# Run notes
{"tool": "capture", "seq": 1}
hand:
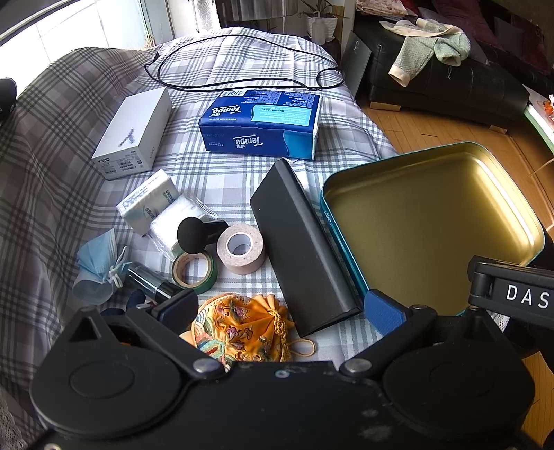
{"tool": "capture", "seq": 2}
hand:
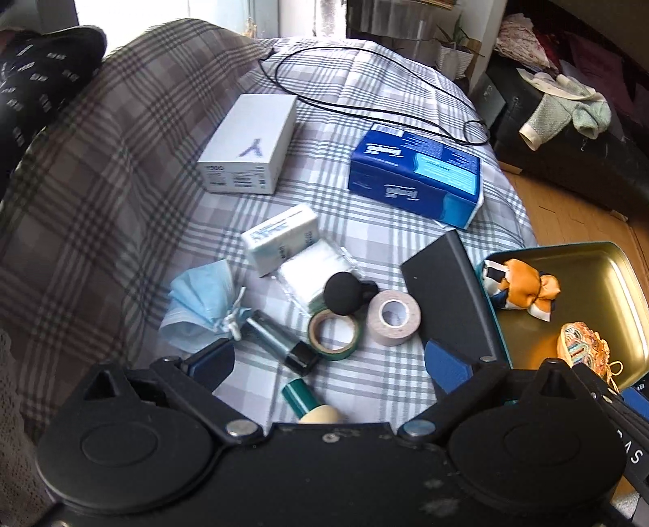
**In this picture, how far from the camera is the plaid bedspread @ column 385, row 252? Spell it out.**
Thirty-three centimetres.

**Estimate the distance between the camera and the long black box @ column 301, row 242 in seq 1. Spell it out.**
Twenty-two centimetres.

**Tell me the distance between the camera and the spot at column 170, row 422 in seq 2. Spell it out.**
Six centimetres.

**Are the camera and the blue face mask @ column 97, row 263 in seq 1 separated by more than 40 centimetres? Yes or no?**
No.

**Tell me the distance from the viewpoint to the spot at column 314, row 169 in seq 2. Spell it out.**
Thirty-nine centimetres.

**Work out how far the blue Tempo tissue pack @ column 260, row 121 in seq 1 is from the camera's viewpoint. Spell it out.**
Thirty centimetres.

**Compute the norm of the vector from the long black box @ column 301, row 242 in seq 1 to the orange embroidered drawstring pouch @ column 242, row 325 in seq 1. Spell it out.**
Nine centimetres.

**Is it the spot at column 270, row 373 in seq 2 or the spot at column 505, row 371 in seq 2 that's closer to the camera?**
The spot at column 505, row 371 in seq 2.

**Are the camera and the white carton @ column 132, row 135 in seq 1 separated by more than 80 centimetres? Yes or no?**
No.

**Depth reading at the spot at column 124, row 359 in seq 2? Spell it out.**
Twenty-three centimetres.

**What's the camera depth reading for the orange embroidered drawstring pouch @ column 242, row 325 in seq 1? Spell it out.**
Nineteen centimetres.

